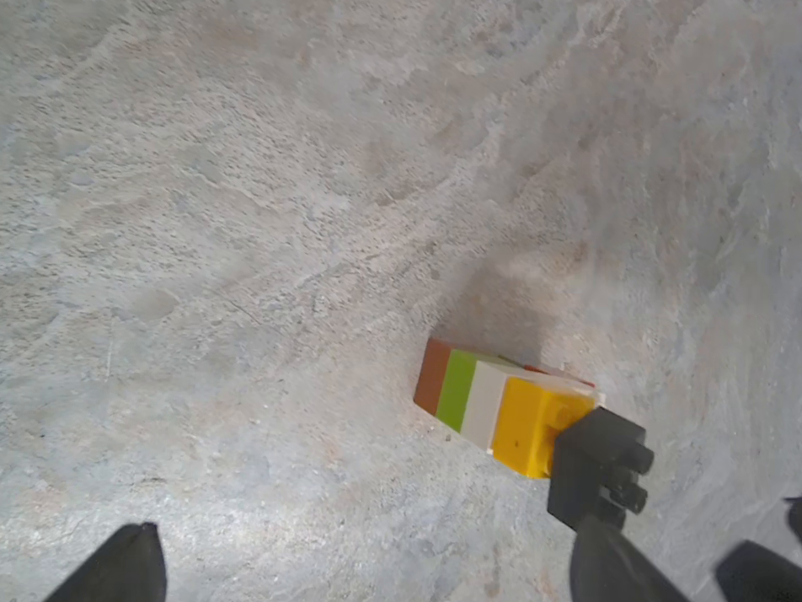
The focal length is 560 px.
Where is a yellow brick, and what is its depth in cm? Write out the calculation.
Location: (541, 411)
Opposite edges: (533, 478), (552, 389)
Size in the image = √((552 - 533)² + (478 - 389)²) = 91 px
Actual size ≈ 3.3 cm
Distance = focal length · actual size / size in the image = 560 · 3.3 / 91 = 20.3 cm
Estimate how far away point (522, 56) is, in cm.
28.6
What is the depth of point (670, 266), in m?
0.355
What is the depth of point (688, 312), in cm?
36.8
